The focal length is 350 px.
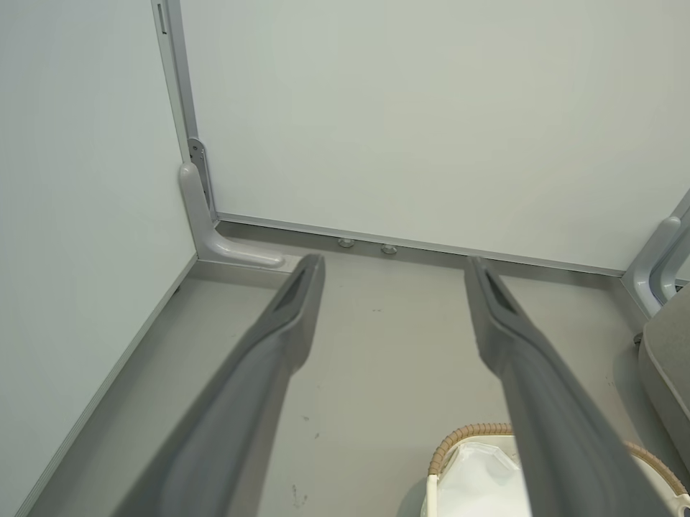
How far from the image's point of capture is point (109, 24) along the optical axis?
0.362 metres

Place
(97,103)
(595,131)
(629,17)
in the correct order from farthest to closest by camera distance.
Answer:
(595,131)
(629,17)
(97,103)

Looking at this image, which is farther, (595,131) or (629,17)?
(595,131)

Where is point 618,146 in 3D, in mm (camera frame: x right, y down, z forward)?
(490, -202, 570)

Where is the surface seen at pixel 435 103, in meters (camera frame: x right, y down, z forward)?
(0.152, -0.260, 0.570)

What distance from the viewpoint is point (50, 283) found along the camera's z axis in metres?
0.365

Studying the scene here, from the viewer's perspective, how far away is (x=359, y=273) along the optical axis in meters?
0.705

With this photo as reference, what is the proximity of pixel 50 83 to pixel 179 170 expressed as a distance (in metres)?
0.236

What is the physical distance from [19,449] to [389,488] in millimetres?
390

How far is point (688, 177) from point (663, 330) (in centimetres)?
32.8

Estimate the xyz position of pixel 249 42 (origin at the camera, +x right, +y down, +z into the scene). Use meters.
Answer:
(-0.145, -0.330, 0.542)

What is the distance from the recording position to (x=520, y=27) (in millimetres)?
484

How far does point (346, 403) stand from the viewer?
503 millimetres

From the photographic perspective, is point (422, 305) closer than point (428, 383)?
No

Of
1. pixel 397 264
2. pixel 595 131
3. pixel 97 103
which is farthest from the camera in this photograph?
pixel 397 264

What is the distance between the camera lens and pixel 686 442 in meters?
0.437

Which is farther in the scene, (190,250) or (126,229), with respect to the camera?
(190,250)

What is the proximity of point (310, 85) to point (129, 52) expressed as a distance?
0.259 meters

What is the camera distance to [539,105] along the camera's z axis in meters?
0.548

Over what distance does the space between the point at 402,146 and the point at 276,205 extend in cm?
28.0

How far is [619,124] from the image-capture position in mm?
549

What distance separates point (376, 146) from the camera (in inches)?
24.79

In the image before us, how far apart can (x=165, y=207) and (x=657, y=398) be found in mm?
807
